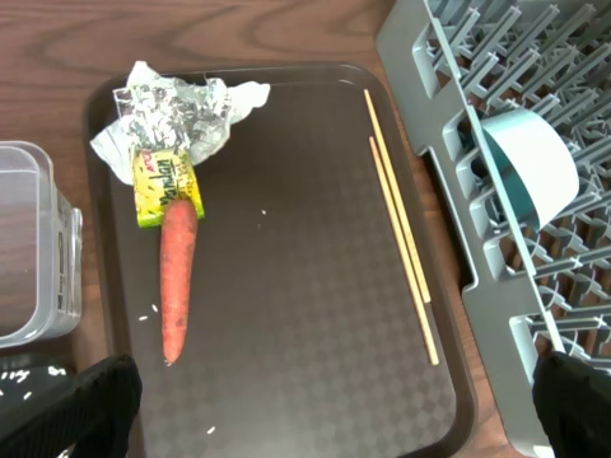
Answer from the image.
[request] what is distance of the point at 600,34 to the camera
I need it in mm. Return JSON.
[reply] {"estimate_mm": 489}
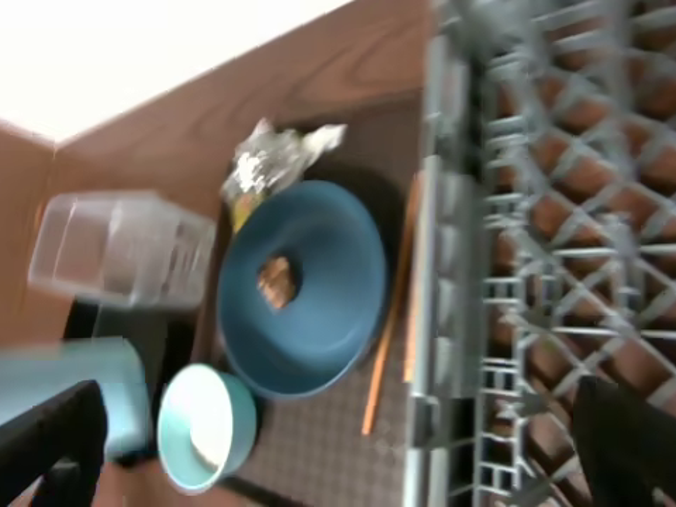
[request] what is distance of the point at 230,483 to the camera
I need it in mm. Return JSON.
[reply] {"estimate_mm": 478}
